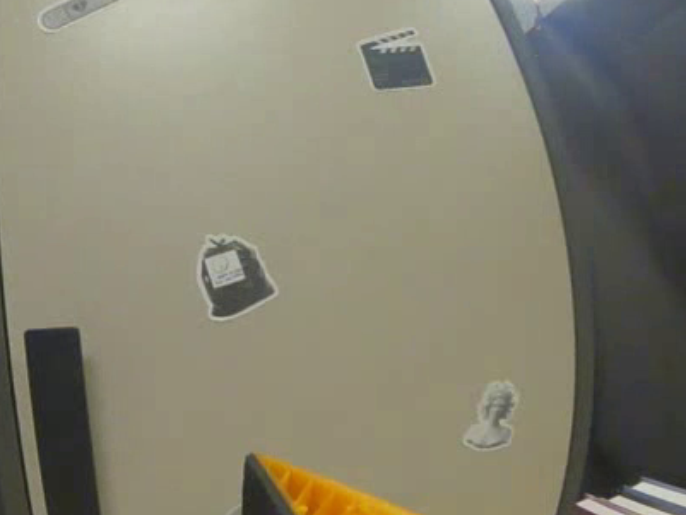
3D distance between the cabinet door at (279,308) and the handle at (64,432) (centimetres): 14
the handle at (64,432) or the surface at (502,233) in front: handle at (64,432)
distance between the surface at (368,118) and the surface at (127,180) (centimetres): 14
front-most of the surface at (426,23), the surface at (127,180): surface at (127,180)
larger camera distance the surface at (48,461) or the surface at (560,461): surface at (560,461)
the surface at (117,105) depth from viewpoint (centimetres): 29
the surface at (426,23) distance from the surface at (117,105) (centimetres): 21
the surface at (560,461) → the surface at (48,461) length (centimetres): 32
